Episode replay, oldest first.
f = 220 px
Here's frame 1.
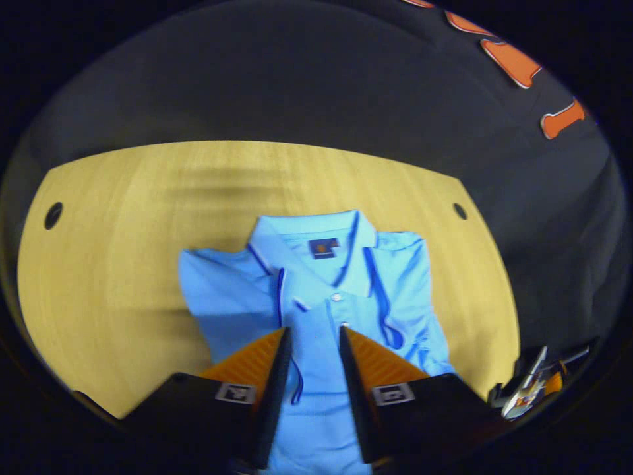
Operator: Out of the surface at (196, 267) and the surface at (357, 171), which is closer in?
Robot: surface at (196, 267)
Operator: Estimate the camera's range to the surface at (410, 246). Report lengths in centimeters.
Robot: 30.6
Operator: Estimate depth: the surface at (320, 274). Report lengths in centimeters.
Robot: 24.0
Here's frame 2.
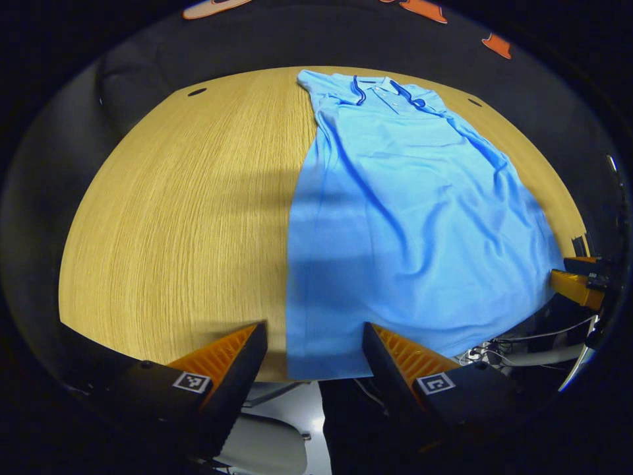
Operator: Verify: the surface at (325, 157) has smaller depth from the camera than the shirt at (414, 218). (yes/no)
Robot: No
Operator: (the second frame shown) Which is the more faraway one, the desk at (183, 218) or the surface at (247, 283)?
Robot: desk at (183, 218)
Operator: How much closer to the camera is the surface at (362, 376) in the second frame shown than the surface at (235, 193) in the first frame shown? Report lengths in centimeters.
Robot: 14.2
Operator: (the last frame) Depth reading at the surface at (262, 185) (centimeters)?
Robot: 20.1
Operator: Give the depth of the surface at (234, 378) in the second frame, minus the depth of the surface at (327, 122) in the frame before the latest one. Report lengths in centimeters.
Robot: -21.3
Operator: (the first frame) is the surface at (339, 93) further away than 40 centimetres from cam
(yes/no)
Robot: No
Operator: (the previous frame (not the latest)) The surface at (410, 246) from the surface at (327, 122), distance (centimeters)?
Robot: 25.8
